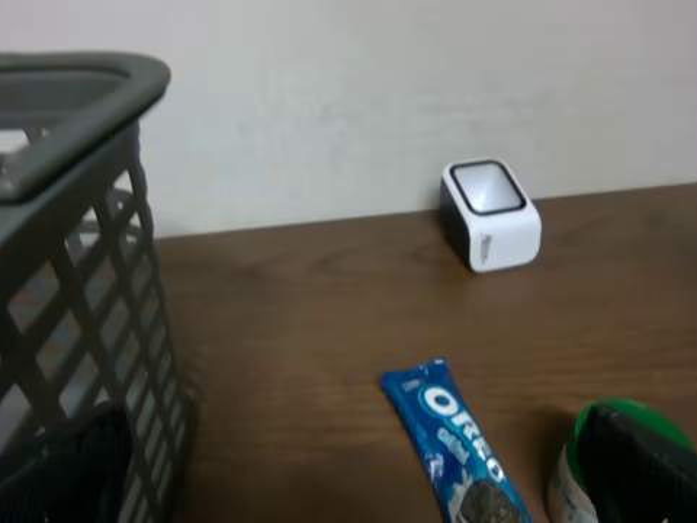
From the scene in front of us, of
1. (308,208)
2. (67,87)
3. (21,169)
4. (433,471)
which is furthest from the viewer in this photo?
(308,208)

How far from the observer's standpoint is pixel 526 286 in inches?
20.40

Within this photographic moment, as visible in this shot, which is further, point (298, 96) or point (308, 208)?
point (308, 208)

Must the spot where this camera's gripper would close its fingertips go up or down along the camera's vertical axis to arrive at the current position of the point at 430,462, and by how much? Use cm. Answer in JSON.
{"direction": "down", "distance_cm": 11.2}

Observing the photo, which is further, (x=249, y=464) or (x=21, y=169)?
(x=249, y=464)

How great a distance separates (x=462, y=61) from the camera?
55.1cm

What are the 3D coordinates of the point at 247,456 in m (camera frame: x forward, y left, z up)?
(0.361, 0.078, -0.150)

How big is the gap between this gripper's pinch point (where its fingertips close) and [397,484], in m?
0.279

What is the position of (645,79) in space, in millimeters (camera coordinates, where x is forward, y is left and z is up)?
(599, -382, 234)

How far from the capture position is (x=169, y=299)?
515 mm

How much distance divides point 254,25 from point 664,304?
0.521 meters

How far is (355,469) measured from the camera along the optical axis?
0.351 metres

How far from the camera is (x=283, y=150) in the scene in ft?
1.898

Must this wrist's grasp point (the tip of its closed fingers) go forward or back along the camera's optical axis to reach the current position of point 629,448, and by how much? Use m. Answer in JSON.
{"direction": "back", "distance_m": 0.017}

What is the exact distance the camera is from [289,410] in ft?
1.297

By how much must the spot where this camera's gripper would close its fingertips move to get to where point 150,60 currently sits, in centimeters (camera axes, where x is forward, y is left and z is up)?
(13.8, 9.8, 13.4)

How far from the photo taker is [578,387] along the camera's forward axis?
406 millimetres

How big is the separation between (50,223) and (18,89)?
0.155 meters

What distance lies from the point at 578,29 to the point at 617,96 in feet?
0.370

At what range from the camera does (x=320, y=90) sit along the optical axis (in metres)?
0.545

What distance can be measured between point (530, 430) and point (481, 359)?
0.080 m

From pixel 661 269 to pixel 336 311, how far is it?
37.8 cm

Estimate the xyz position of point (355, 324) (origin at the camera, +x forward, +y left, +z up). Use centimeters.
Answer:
(47.8, -0.7, -6.4)

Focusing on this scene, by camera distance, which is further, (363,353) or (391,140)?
(391,140)

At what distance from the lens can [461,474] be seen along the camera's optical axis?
0.320 m

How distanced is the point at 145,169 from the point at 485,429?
1.538 ft

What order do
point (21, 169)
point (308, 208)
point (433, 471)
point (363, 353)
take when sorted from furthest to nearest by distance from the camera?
point (308, 208)
point (363, 353)
point (433, 471)
point (21, 169)
